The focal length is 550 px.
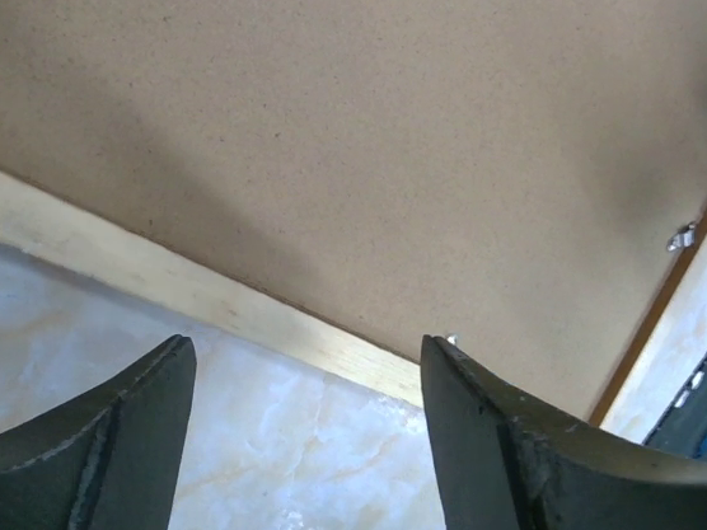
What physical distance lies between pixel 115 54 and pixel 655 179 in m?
0.246

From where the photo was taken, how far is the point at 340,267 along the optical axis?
0.194m

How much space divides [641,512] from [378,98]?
0.506ft

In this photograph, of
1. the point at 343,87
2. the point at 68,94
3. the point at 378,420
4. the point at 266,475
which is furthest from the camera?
the point at 378,420

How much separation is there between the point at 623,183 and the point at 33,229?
24.4 centimetres

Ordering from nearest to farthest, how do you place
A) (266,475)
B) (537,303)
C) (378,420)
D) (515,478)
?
(515,478) < (266,475) < (378,420) < (537,303)

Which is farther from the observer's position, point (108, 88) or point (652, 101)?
point (652, 101)

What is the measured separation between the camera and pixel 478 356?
24.3 cm

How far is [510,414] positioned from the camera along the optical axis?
94 mm

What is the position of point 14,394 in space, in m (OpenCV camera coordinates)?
(-0.095, 0.036, 0.145)

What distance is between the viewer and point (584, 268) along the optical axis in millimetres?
266

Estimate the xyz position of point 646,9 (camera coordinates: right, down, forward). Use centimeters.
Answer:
(11.9, -10.4, 23.6)

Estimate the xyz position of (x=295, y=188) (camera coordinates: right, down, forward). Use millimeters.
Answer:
(-19, -24, 177)

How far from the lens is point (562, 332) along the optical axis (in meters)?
0.269

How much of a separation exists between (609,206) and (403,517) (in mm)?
172

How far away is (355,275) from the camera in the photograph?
0.653 ft

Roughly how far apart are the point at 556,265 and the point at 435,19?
123 mm

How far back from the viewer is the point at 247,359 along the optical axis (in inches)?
7.23

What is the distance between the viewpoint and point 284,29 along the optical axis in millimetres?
161

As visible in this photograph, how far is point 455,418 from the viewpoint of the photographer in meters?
0.118

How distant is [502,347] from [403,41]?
0.137m

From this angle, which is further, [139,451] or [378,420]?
[378,420]

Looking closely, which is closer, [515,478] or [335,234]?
[515,478]
